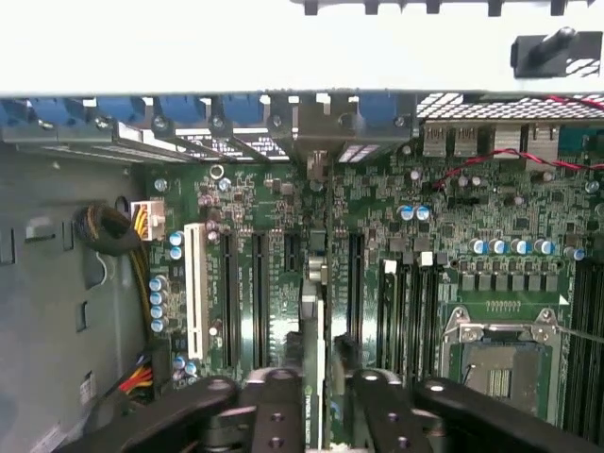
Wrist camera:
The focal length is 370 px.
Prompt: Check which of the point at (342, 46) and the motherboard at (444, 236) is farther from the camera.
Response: the motherboard at (444, 236)

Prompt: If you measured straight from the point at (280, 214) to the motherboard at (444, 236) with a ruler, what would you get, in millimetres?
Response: 105 mm

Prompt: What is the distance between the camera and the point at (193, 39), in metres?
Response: 0.083 m

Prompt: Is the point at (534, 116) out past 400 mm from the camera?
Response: no

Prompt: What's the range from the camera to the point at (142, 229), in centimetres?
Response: 21.2 cm

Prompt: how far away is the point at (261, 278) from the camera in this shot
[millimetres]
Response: 242 mm

